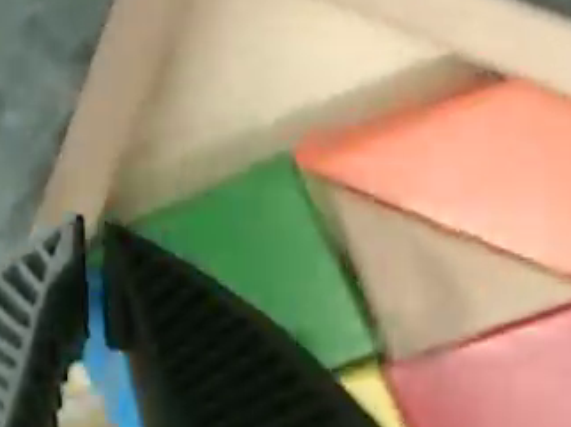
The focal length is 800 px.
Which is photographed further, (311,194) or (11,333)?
(311,194)

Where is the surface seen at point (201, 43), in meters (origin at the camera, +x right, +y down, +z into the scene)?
(-0.013, -0.027, 0.124)

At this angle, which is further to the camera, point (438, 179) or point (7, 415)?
point (438, 179)

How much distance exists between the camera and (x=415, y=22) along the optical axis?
11.7 centimetres

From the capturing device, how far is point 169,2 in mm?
115

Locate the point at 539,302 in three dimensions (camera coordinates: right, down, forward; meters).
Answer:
(0.039, 0.014, 0.135)

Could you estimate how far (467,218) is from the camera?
0.129 m

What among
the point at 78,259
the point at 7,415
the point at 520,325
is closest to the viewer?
the point at 7,415

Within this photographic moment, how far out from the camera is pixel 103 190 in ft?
0.412

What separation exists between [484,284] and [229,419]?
0.058m

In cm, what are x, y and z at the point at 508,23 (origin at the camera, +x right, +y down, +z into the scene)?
(3.1, -2.7, 11.8)

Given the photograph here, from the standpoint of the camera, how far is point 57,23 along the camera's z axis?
0.122 metres

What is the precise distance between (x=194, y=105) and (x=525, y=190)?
2.05 inches

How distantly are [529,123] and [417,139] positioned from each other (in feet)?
0.053

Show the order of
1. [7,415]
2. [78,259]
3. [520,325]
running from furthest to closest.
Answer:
[520,325] → [78,259] → [7,415]

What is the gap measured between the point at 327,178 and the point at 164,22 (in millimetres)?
34

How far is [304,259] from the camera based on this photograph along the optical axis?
0.130 metres

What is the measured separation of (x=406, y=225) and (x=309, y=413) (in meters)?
0.046

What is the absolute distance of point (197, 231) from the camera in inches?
5.05

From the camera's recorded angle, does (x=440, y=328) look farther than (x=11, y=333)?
Yes

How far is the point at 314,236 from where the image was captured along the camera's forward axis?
128mm

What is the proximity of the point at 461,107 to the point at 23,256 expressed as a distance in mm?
67

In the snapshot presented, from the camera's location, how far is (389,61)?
126mm
